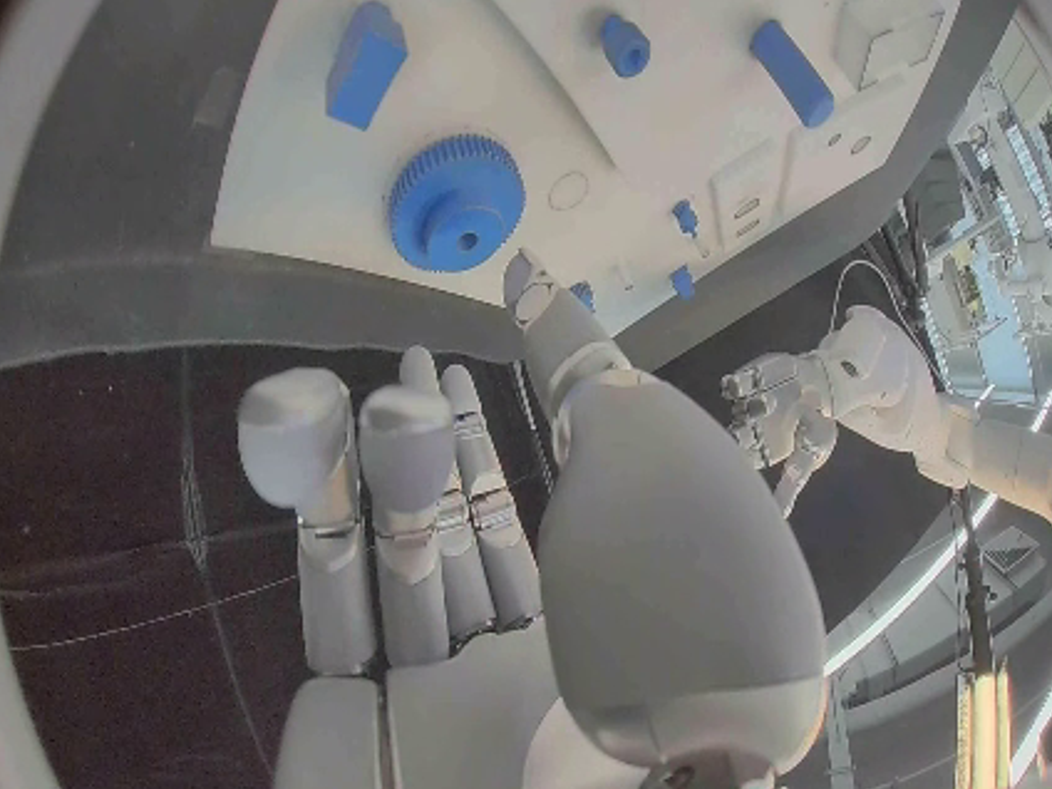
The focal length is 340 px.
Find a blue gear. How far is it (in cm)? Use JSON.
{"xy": [457, 199], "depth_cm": 11.5}
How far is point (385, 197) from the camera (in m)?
0.116
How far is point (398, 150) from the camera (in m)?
0.101
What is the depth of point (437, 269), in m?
0.136
